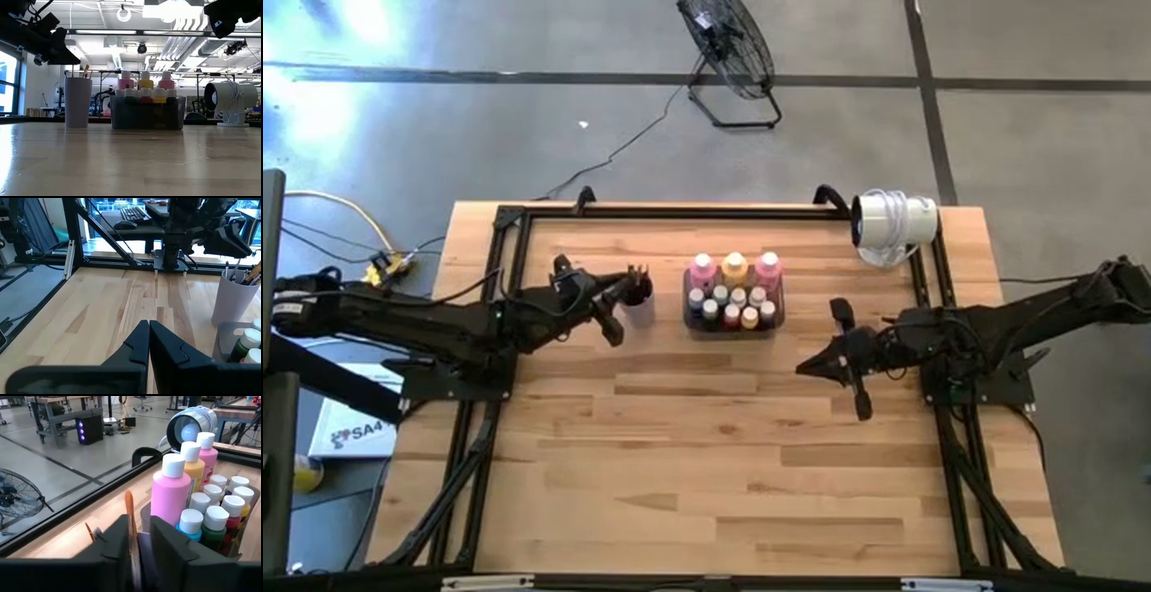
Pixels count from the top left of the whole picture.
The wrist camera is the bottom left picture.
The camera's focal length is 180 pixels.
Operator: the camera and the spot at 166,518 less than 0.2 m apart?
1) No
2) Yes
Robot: 1
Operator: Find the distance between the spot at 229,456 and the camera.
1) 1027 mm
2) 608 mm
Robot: 2
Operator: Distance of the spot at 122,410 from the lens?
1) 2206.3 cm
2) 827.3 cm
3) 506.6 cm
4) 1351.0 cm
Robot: 3
